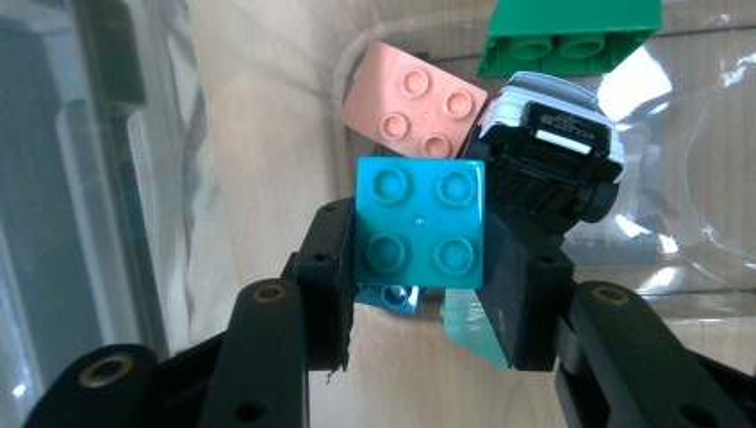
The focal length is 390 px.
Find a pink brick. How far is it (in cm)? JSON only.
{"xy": [410, 106], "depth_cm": 13.3}
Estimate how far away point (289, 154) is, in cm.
16.8
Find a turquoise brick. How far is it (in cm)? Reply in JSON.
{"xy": [418, 239], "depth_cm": 9.6}
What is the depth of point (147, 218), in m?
0.183
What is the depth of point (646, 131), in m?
0.146
